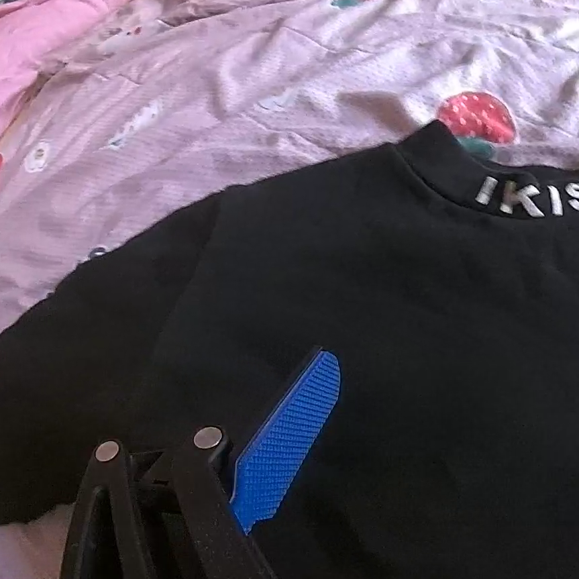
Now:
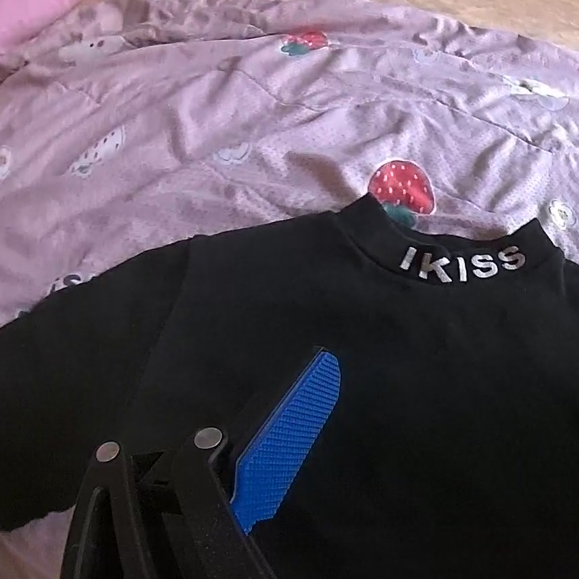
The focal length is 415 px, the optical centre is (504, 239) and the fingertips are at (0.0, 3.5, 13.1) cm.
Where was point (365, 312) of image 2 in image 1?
[435, 256]
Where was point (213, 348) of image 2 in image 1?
[243, 311]
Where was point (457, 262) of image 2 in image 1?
[549, 192]
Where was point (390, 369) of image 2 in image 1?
[468, 325]
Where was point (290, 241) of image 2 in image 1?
[342, 181]
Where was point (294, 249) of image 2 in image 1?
[346, 189]
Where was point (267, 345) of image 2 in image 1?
[309, 303]
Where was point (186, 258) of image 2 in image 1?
[215, 213]
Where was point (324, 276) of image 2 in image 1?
[382, 216]
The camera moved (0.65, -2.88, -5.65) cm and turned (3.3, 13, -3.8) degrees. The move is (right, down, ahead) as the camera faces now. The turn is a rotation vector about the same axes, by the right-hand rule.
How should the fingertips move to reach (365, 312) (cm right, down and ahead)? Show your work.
Same point in image 1: (435, 256)
Lens distortion: too large to triangulate
Depth ≈ 23.7 cm
Right of the camera ≈ -8.3 cm
Down from the camera ≈ 4.4 cm
Offset = (right, down, depth) - fingertips = (-8.3, 4.4, 23.7) - (0.0, 3.5, 13.1) = (-8.3, 0.9, 10.6) cm
Is that point where the fingertips would close? no
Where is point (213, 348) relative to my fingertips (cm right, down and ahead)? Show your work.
Same point in image 1: (243, 311)
Lens distortion: too large to triangulate
Depth ≈ 18.2 cm
Right of the camera ≈ -16.1 cm
Down from the camera ≈ 6.0 cm
Offset = (right, down, depth) - fingertips = (-16.1, 6.0, 18.2) - (0.0, 3.5, 13.1) = (-16.1, 2.5, 5.1) cm
Is that point where the fingertips would close? no
